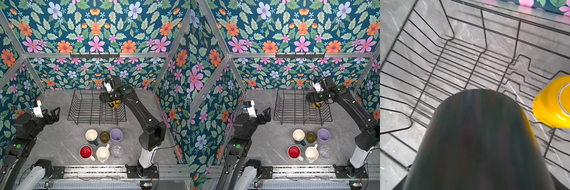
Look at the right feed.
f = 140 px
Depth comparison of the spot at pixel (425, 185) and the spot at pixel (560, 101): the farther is the spot at pixel (560, 101).
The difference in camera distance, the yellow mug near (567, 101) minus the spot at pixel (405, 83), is -22.2 centimeters.
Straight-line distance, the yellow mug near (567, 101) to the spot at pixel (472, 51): 27.1 centimeters.
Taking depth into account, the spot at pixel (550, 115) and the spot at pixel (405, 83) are 39.7 centimeters apart.
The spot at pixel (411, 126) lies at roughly 39.5 centimeters from the camera.
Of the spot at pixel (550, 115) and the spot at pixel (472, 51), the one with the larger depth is the spot at pixel (472, 51).
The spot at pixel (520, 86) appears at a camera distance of 34.8 centimeters.
